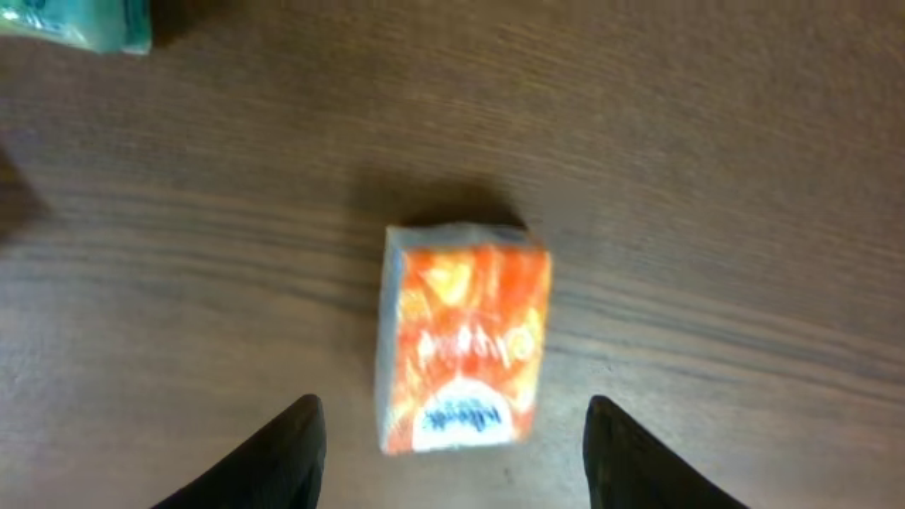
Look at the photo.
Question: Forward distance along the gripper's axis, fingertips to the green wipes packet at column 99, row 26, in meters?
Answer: That'd be 0.046 m.

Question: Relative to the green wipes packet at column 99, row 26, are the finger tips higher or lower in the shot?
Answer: The finger tips are lower in the shot.

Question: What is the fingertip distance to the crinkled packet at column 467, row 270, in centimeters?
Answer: It measures 5.3 cm.

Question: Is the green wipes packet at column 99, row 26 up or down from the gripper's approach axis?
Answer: It's up in the gripper's frame.

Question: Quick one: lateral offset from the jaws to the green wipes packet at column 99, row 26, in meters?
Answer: From here, 0.082 m left.

